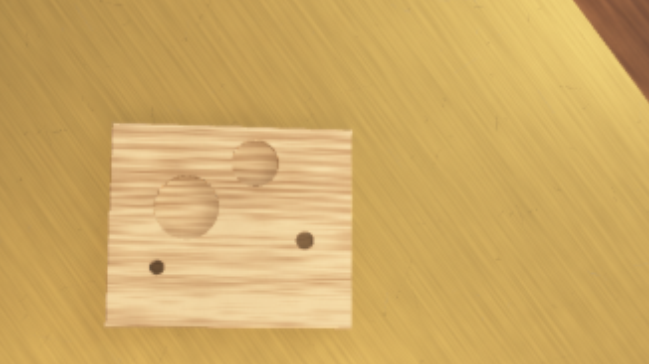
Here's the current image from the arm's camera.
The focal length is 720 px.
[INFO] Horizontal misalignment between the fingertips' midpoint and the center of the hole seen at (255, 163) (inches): 3.1 in
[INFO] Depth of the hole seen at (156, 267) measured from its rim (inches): 0.3 in
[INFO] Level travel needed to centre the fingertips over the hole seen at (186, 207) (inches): 2.5 in
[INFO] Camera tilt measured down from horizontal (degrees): 79 deg
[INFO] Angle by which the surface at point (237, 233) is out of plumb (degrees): 90 deg
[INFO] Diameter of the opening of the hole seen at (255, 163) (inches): 0.9 in
